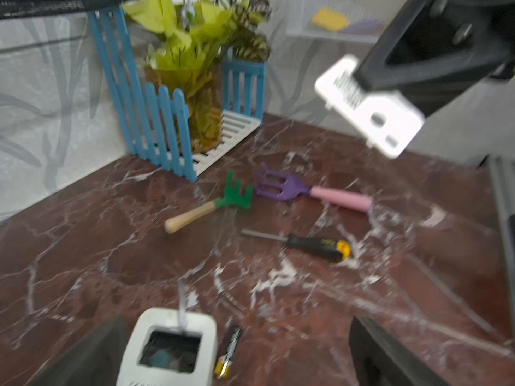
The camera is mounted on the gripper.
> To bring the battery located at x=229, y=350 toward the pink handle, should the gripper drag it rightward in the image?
yes
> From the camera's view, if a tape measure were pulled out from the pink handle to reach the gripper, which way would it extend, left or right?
left
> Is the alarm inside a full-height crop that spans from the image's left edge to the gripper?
yes
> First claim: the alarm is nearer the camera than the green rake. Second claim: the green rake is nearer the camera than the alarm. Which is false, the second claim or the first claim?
the second claim
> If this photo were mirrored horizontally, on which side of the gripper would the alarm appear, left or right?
right
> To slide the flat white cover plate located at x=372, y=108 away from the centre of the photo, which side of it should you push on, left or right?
left
